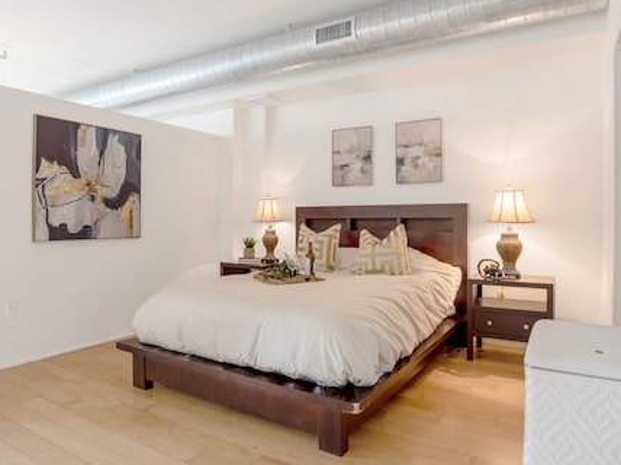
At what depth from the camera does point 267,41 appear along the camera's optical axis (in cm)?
396

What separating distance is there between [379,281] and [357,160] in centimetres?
185

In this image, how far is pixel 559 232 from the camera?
3692 millimetres

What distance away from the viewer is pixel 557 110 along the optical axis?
3.67 meters

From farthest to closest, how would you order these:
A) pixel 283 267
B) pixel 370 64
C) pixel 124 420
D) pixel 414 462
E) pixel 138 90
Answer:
pixel 138 90, pixel 370 64, pixel 283 267, pixel 124 420, pixel 414 462

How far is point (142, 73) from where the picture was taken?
16.3ft

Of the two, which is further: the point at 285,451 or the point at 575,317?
the point at 575,317

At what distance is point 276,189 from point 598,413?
13.9ft

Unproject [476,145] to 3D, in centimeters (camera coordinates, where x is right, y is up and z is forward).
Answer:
(157, 82, 403)

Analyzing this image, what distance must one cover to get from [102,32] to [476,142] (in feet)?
12.3

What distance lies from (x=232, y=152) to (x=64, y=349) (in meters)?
2.82

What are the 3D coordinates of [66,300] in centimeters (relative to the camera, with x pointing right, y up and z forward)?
(-220, -61, 387)

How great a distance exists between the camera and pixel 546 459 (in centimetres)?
137

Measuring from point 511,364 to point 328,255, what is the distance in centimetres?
180

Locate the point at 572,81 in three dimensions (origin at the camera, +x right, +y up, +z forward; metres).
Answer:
(2.21, 1.28, 3.60)

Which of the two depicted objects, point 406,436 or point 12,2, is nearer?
point 406,436

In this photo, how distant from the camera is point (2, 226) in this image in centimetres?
340

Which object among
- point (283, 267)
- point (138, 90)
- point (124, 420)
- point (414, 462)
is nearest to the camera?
point (414, 462)

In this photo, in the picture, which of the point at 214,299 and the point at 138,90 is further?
the point at 138,90

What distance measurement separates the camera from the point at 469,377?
3.23 metres

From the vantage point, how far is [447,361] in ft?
11.8

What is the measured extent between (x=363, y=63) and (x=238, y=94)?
1590 millimetres

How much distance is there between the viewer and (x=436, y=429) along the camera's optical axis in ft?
7.98
